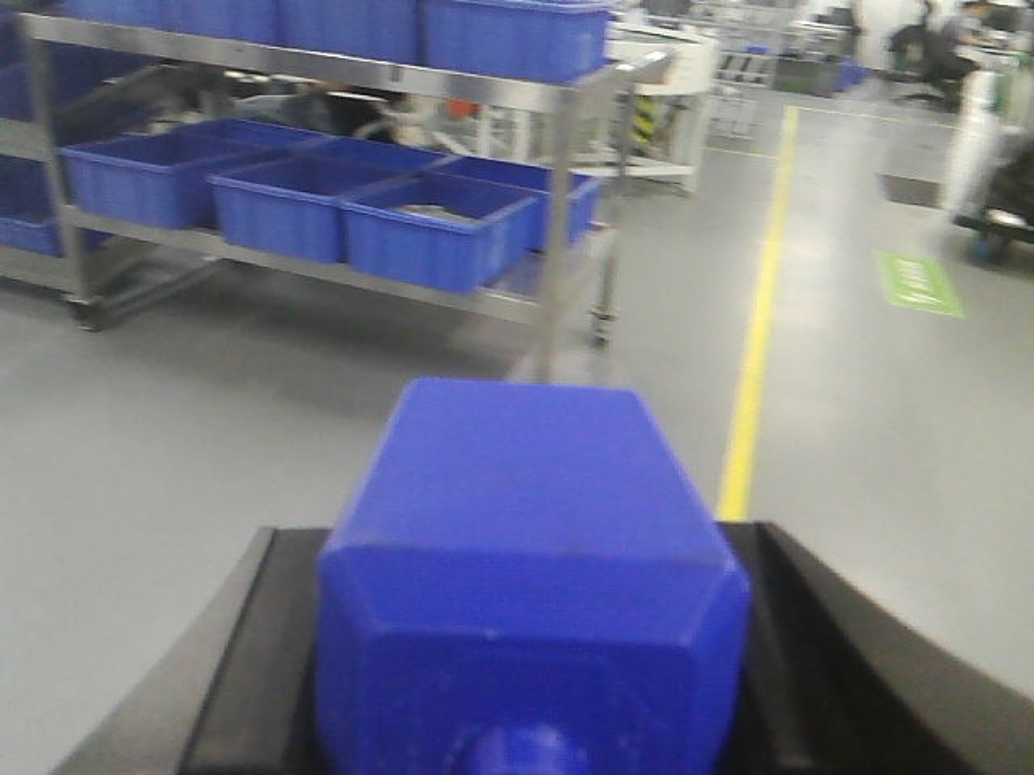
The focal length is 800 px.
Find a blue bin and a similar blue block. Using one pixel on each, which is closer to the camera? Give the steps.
Blue bin: at (546, 41), depth ≈ 172.5 cm
Similar blue block: at (537, 593), depth ≈ 7.4 cm
Compare the depths: 7.4 < 172.5
Answer: similar blue block
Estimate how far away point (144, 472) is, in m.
1.84
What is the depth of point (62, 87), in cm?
223.9
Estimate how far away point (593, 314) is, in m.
2.65
